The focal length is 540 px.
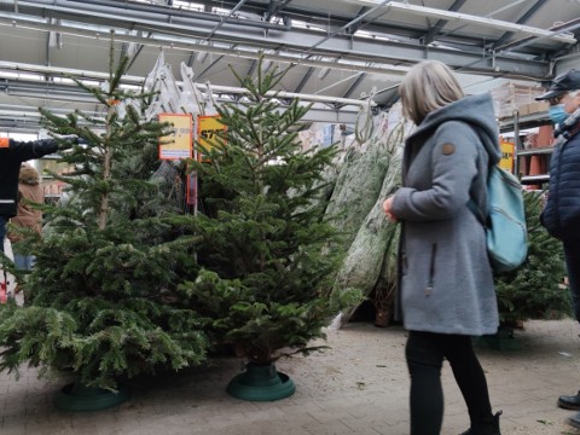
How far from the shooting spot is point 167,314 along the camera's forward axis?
2933 mm

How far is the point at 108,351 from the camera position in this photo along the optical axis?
263 cm

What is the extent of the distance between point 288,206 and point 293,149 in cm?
34

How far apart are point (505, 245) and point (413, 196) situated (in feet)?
1.32

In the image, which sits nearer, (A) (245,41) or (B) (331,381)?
(B) (331,381)

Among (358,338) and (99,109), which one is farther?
(99,109)

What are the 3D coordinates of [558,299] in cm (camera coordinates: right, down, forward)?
(195, 59, 397)

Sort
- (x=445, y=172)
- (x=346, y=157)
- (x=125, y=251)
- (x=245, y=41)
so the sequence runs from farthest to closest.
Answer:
1. (x=245, y=41)
2. (x=346, y=157)
3. (x=125, y=251)
4. (x=445, y=172)

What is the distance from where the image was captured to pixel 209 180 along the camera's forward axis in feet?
10.7

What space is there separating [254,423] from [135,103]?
9.87 ft

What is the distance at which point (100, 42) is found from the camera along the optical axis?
31.1 ft

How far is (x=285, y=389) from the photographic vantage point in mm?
3111

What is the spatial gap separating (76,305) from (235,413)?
1.01 m

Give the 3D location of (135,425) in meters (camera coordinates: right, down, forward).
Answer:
(-0.77, 1.04, 2.65)

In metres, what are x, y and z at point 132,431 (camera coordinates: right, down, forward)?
(-0.77, 1.04, 2.58)

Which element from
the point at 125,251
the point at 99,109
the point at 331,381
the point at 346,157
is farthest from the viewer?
the point at 99,109

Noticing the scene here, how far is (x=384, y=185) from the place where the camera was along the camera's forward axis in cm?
507

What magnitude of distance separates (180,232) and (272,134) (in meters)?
0.88

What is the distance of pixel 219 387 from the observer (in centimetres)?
325

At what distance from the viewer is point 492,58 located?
10.7 meters

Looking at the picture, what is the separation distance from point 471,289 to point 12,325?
1.97m

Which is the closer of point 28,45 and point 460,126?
point 460,126

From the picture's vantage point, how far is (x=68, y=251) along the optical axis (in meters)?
2.71
